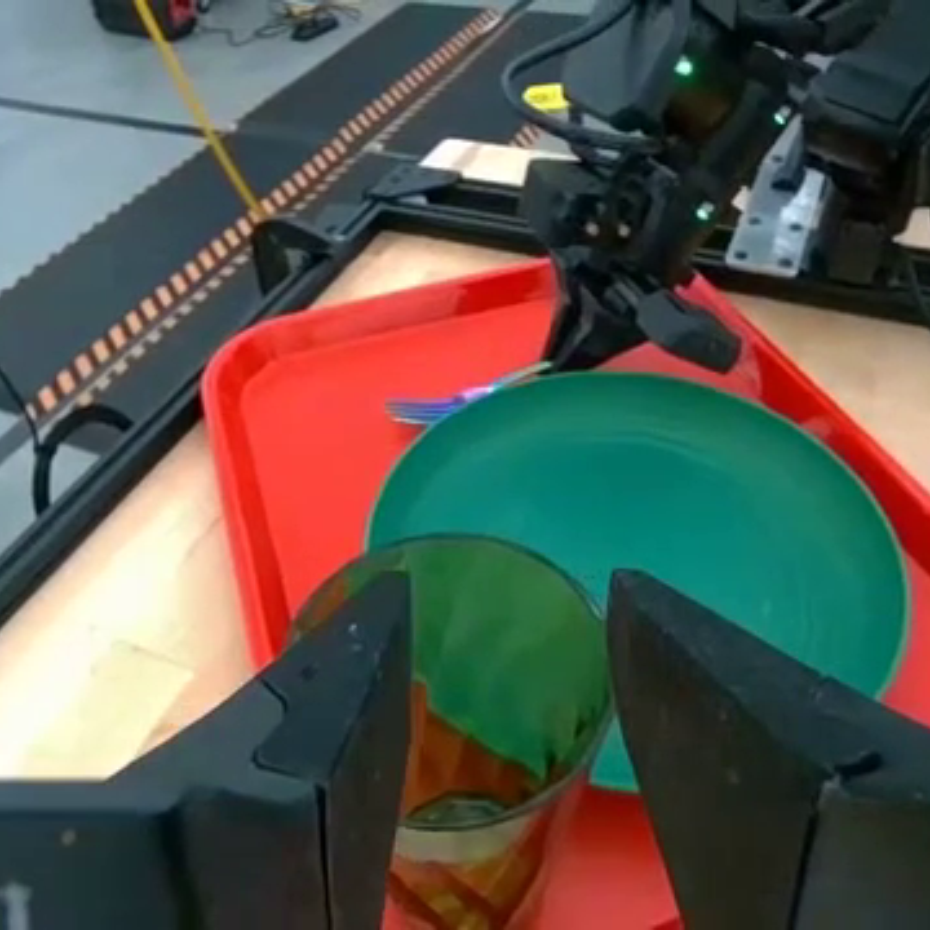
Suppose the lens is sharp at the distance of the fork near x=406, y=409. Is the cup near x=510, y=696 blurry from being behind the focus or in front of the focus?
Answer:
in front of the focus
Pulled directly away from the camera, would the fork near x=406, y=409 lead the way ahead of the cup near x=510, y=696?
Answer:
yes
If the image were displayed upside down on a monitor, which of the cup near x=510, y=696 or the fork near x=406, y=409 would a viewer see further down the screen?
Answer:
the fork
